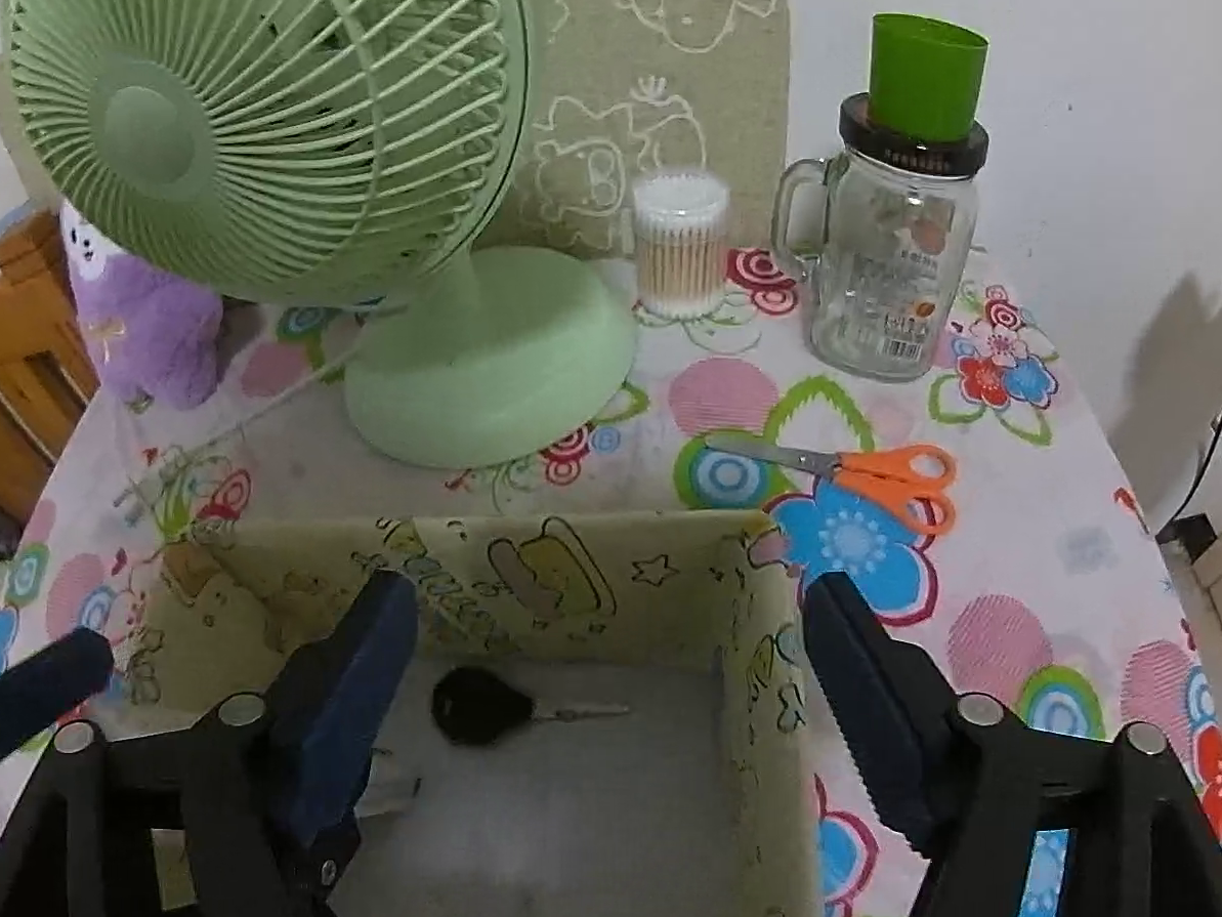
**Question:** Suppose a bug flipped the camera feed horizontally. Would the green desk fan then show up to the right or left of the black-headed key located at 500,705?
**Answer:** right

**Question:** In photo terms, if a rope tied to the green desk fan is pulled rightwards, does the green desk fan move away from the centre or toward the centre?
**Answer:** toward the centre

